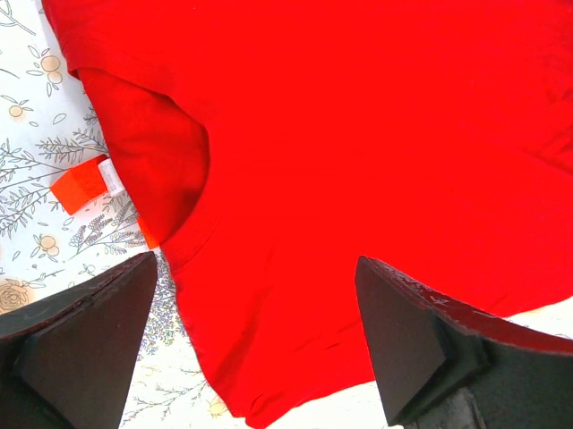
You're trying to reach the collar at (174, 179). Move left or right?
Left
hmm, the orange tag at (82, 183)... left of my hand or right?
Left
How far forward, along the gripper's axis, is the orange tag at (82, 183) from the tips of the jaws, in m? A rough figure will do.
0.11 m
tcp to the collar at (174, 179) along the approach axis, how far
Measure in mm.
117 mm
